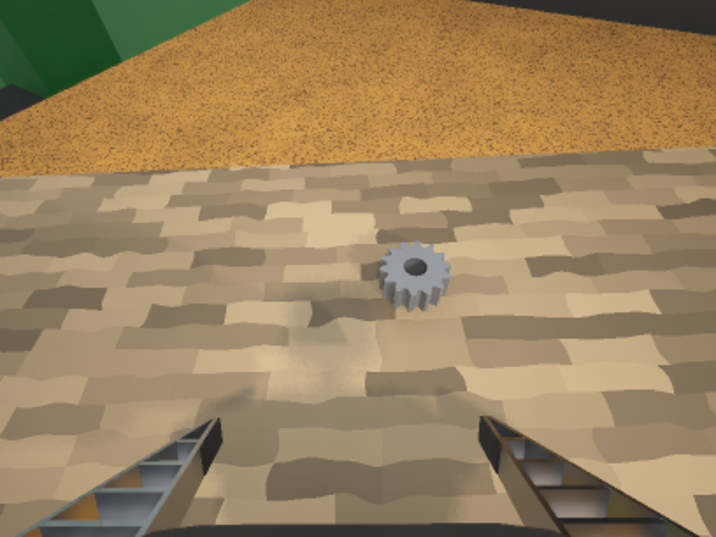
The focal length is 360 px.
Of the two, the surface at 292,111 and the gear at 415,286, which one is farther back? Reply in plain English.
The surface at 292,111 is the more distant one.

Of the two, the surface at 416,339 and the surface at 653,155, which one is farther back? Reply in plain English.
The surface at 653,155 is the more distant one.

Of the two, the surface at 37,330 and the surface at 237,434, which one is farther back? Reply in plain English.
The surface at 37,330 is the more distant one.

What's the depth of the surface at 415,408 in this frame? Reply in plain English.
The depth is 175 millimeters.

